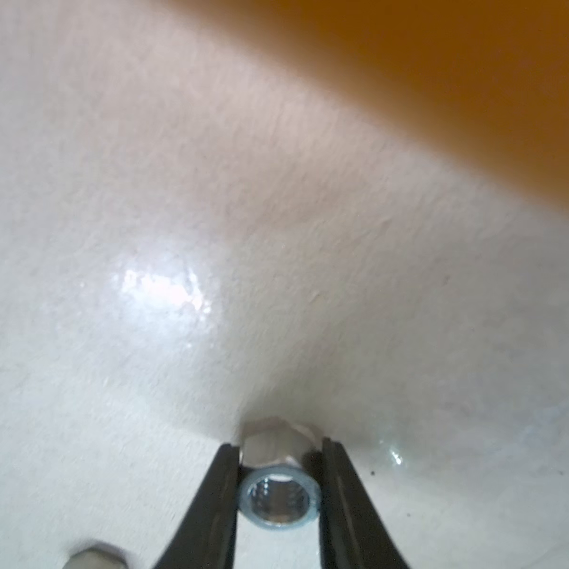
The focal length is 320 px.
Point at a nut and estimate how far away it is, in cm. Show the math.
Position in the image: (280, 451)
Endpoints: (244, 473), (315, 473)
Size in pixels = 315 − 244 = 71 px
Physical size ≈ 1.8 cm
Depth = focal length × physical size / size in pixels = 320 × 1.8 / 71 = 8.1 cm
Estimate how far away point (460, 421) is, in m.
0.097
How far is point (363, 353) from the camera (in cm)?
9.1
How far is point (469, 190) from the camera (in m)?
0.076
